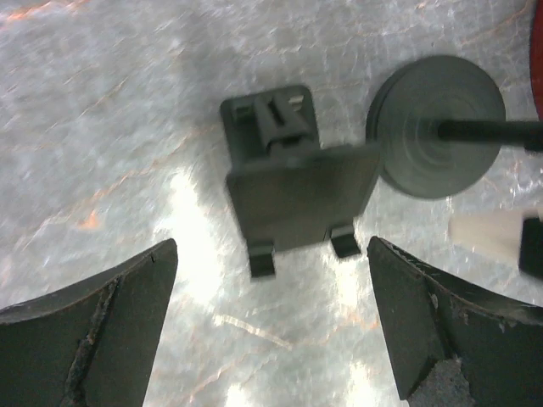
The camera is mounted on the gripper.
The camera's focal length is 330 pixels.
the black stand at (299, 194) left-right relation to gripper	Right
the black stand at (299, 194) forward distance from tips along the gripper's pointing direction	17 millimeters
